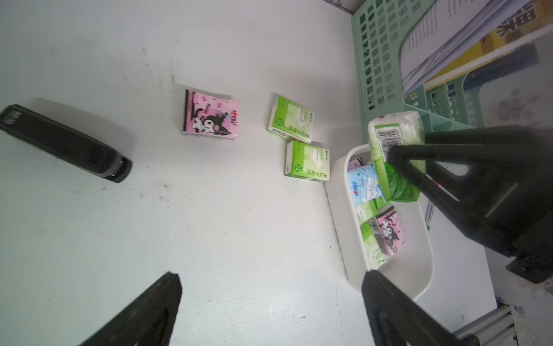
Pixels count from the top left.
What's the camera's distance to the spot at (381, 54)?

It's about 397 millimetres away.

Is the spot at (97, 190) in front of the spot at (302, 146), as seen from the camera?

yes

Let me know the depth of the spot at (460, 52).

265 millimetres.

Give the depth of the spot at (474, 53) relative to the camera.

Approximately 354 millimetres.

